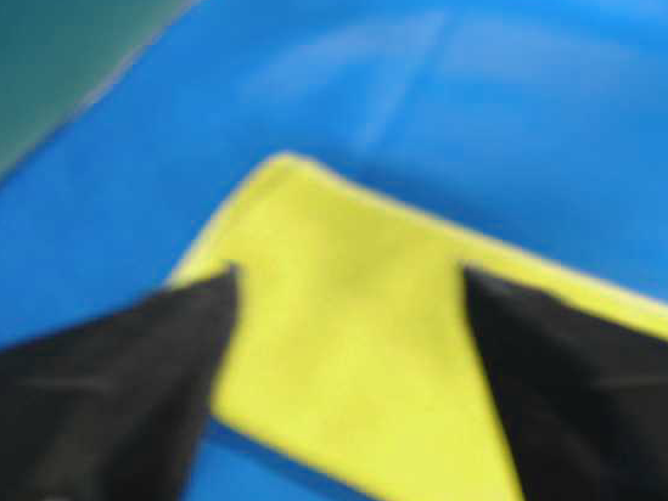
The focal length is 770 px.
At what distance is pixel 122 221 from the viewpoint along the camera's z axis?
381 mm

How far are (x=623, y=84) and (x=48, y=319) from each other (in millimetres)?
366

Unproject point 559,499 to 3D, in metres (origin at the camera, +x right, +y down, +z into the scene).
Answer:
(0.036, 0.040, 0.123)

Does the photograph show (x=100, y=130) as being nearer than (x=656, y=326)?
No

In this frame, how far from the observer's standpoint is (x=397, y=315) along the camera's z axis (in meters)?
0.36

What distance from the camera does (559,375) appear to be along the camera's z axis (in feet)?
0.39

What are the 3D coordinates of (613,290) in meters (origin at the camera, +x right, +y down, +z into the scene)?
(0.137, 0.019, 0.379)

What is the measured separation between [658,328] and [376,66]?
0.748ft

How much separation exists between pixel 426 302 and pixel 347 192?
7.8 centimetres

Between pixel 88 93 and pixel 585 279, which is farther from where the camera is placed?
pixel 88 93

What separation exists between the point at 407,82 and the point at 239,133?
11.2cm

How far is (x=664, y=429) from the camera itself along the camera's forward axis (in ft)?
0.29

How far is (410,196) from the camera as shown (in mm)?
409

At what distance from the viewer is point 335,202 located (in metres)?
0.40

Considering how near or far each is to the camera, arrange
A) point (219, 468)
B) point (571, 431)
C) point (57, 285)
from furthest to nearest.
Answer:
point (57, 285), point (219, 468), point (571, 431)

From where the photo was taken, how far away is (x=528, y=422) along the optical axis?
13.6 centimetres

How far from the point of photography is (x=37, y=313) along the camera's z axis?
34.4 centimetres

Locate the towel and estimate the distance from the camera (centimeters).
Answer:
[359,370], 33.8 centimeters
